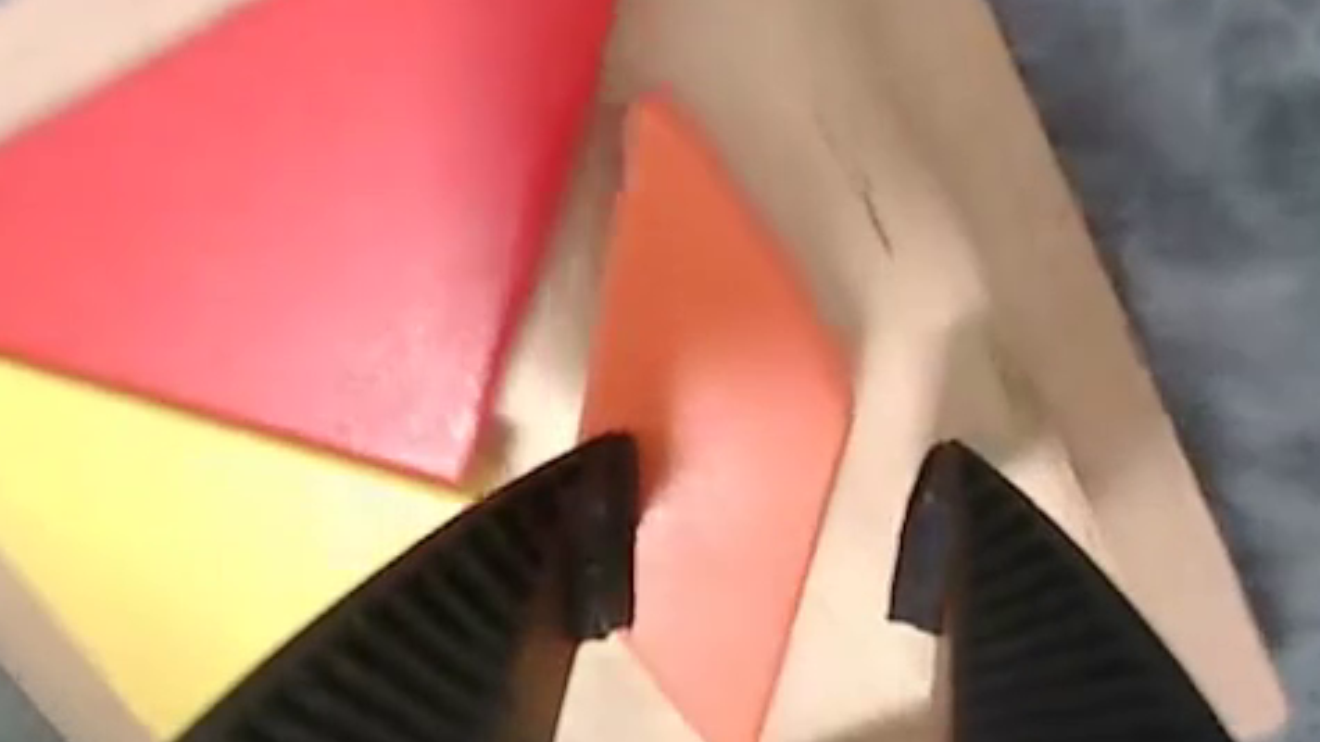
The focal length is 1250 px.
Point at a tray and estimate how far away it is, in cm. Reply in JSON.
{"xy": [1018, 254], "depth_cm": 11.2}
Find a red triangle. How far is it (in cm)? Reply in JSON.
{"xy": [326, 243], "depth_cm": 12.2}
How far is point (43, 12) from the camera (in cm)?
11.3
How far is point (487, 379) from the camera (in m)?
0.13
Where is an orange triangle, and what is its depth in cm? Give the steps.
Pixel: (726, 407)
Opposite edges: (585, 415), (840, 457)
Span in pixels = √((840 - 585)² + (457 - 415)²) = 258 px
Actual span ≈ 2.7 cm
Distance from the camera = focal length · actual span / span in pixels = 1250 · 2.7 / 258 = 13.1 cm
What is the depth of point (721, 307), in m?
0.12
